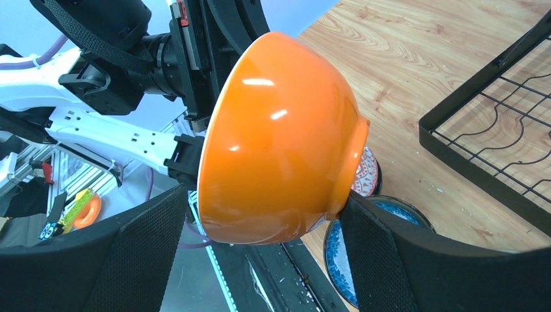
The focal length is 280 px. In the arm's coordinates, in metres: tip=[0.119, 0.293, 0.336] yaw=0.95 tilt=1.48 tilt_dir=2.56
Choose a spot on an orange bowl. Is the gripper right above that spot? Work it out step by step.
Orange bowl: at (286, 136)
Spot straight below the gripper: (369, 287)
Error right in the picture ~ 0.032 m, after correcting for the viewing angle (in raw pixels, the point is left of the landing spot)
Error up in the picture ~ -0.004 m
Picture right, in the arm's axes = (cos(yaw), sin(yaw)) = (cos(0.95), sin(0.95)) = (0.582, 0.813)
Picture up, in the arm's axes = (-sin(yaw), cos(yaw)) = (-0.813, 0.582)
Move = error right * picture right + error up * picture up = 0.032 * (0.582, 0.813) + (-0.004) * (-0.813, 0.582) = (0.022, 0.024) m
Goal = tip + move = (0.119, 0.293) + (0.022, 0.024) = (0.141, 0.317) m
Length of the move = sqrt(0.022**2 + 0.024**2) = 0.033 m
Lined up (within 0.02 m)? 0.033 >= 0.02, so no
